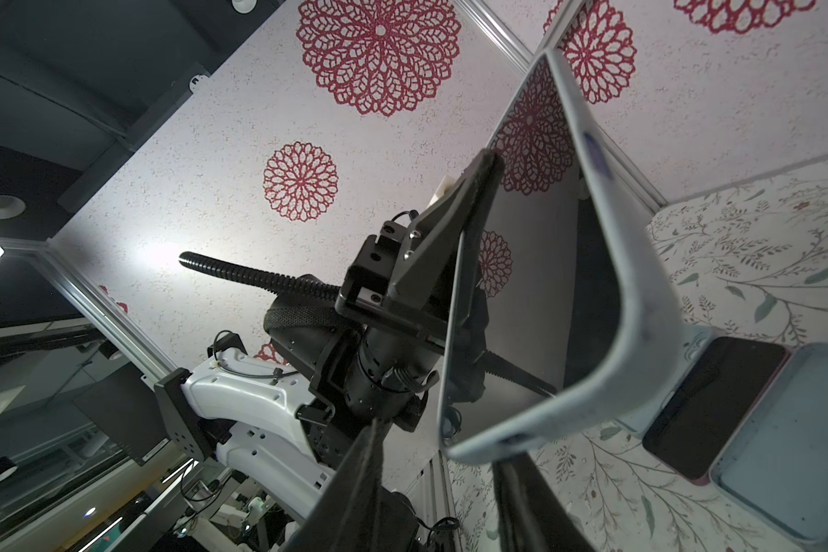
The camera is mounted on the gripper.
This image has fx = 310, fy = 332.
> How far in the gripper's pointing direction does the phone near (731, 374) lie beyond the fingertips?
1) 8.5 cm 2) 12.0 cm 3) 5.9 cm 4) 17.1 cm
4)
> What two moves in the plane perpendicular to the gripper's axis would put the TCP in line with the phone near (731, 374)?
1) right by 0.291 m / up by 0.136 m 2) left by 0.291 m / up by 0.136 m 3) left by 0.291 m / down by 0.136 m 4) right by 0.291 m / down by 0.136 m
4)
